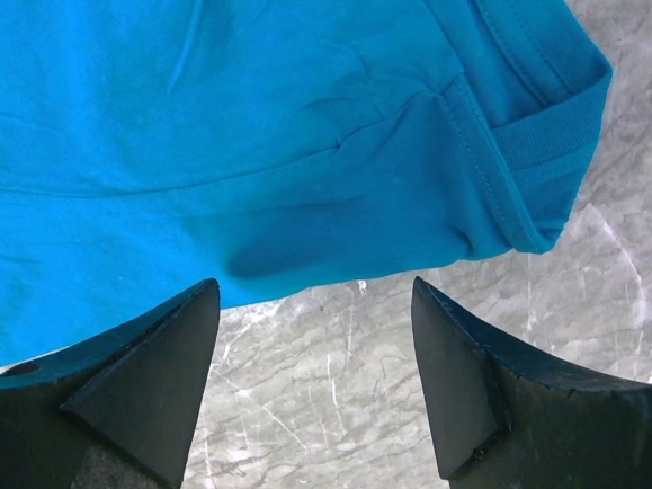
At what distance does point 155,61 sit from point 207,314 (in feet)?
0.264

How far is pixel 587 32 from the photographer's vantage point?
145 millimetres

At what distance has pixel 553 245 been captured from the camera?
0.160 metres

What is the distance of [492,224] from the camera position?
0.152 meters

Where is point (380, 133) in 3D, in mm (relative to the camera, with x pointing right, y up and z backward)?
(18, 38, -151)

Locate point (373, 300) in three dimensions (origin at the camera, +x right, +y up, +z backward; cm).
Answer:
(2.0, -2.4, -19.1)

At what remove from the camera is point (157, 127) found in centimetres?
14.3

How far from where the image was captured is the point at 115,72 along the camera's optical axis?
0.136 meters

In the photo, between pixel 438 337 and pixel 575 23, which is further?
pixel 575 23

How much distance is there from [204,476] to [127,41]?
217 mm

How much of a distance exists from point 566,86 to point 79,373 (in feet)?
0.531

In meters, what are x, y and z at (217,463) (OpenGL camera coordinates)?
(-0.058, -0.117, -0.237)

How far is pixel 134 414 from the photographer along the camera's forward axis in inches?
3.41

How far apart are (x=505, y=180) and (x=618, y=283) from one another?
8.4 centimetres

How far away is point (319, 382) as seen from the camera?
0.211 meters

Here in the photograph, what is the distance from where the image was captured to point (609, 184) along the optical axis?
165 mm

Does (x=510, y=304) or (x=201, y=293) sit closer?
(x=201, y=293)

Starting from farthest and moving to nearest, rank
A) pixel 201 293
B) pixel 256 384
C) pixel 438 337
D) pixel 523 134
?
pixel 256 384 > pixel 523 134 > pixel 201 293 > pixel 438 337

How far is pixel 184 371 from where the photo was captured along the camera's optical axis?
114 millimetres

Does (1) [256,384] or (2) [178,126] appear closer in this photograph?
(2) [178,126]

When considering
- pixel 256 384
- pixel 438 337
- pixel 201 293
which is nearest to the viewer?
pixel 438 337

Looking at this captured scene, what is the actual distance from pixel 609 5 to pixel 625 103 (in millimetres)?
33

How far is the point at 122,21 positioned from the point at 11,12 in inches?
1.52
